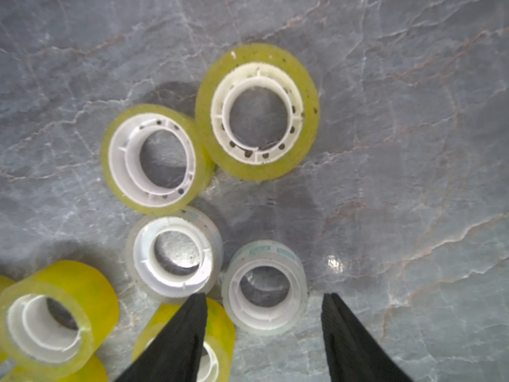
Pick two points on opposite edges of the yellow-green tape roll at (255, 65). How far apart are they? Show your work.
True span ≈ 4.8 cm
Edge pixels: (203, 142), (312, 81)
Apparent span = √((312 − 203)² + (142 − 81)²) = 125 px
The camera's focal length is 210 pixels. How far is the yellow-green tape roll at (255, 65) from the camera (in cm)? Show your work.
Depth = focal length × true span ÷ apparent span = 210 × 4.8 ÷ 125 = 8.1 cm
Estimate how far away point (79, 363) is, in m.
0.10
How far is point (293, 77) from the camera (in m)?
0.08
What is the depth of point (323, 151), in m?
0.10
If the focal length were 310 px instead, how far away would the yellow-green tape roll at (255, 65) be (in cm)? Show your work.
Depth = focal length × true span ÷ apparent span = 310 × 4.8 ÷ 125 = 11.9 cm
